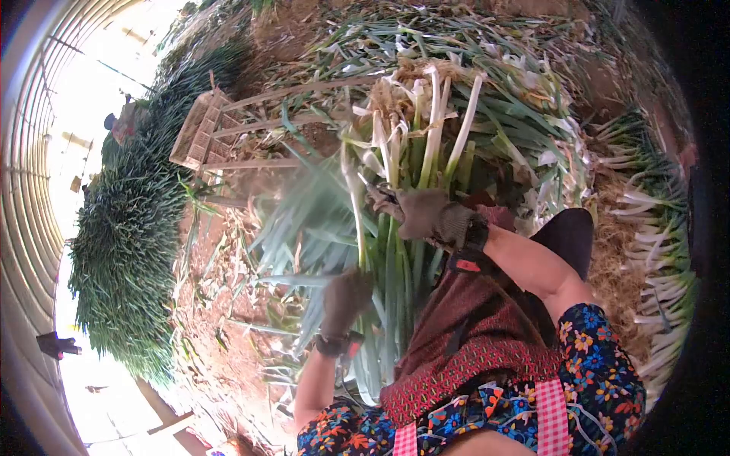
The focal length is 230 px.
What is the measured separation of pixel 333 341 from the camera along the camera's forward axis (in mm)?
370

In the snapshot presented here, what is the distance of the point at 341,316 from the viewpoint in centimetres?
39.1

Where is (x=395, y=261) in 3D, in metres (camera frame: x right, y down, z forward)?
(0.097, 0.091, 0.486)

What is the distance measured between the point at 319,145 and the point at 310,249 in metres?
0.651

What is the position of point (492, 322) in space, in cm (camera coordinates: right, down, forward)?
(24.9, 18.0, 32.3)

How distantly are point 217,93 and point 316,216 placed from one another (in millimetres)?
1155

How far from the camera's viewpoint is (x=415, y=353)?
396mm

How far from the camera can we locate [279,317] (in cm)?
99.0

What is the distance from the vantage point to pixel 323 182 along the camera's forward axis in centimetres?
63.9

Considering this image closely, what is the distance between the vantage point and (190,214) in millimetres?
1374

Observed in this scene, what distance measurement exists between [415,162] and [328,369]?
20.06 inches

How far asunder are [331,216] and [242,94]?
1.495 metres

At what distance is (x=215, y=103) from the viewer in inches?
43.56

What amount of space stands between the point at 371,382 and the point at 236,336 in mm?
990

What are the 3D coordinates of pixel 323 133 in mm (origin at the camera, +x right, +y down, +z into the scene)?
(-131, -431, 1113)

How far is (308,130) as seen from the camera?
3.685ft

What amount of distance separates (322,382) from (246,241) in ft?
3.071

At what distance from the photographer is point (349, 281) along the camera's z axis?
1.384 ft
